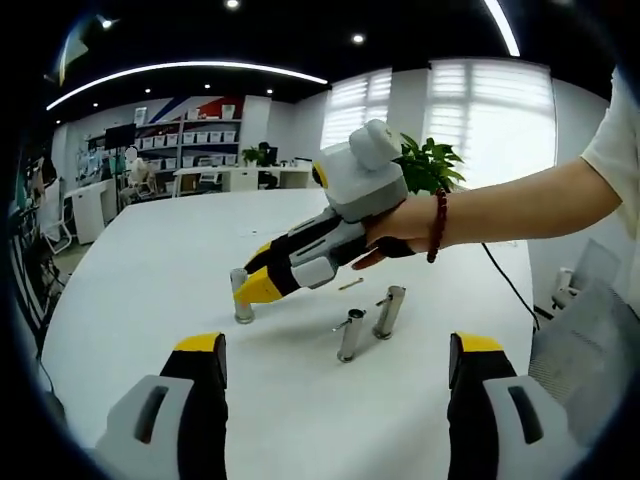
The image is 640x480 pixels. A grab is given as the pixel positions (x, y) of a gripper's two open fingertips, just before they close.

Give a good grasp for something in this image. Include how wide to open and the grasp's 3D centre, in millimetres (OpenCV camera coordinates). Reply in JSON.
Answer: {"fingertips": [[381, 298], [399, 326]], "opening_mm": 50, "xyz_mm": [63, 76, 224]}

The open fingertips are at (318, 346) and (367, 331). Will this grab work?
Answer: Yes

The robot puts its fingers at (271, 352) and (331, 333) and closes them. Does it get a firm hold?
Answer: No

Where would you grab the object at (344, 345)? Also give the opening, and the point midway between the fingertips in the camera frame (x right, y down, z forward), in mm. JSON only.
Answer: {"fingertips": [[341, 320], [357, 356]], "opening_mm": 48, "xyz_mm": [14, 87, 185]}

